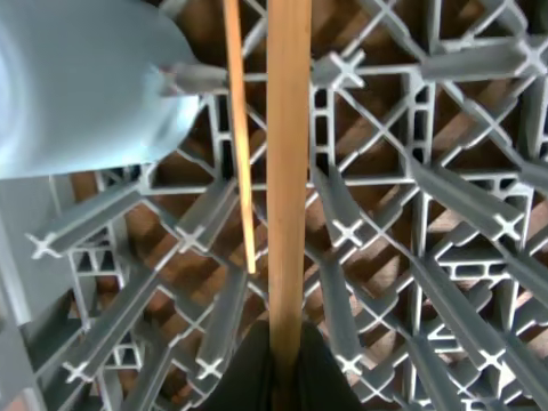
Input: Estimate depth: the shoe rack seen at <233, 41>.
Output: not visible
Input: Which is the more faraway one, the spot at <397, 331> or the spot at <187, 41>?
Output: the spot at <397, 331>
